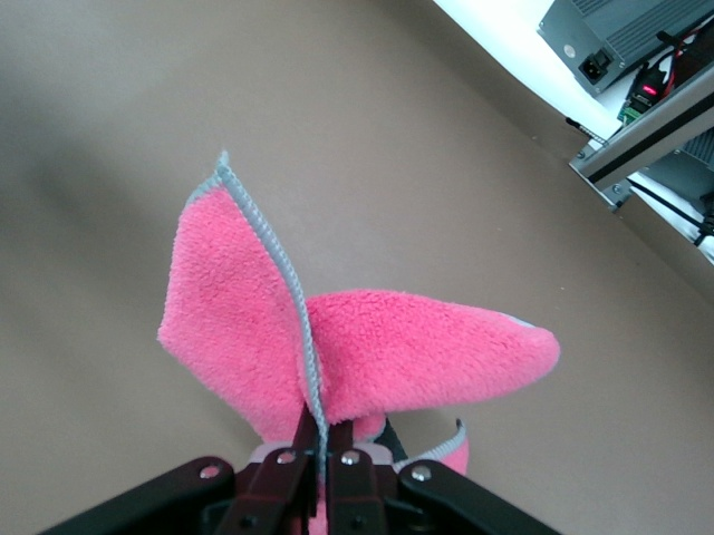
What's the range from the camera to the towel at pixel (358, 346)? 16.1 centimetres
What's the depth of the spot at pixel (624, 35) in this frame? 51.1 centimetres
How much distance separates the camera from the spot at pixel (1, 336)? 41.3 centimetres
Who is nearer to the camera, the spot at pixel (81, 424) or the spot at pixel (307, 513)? the spot at pixel (307, 513)
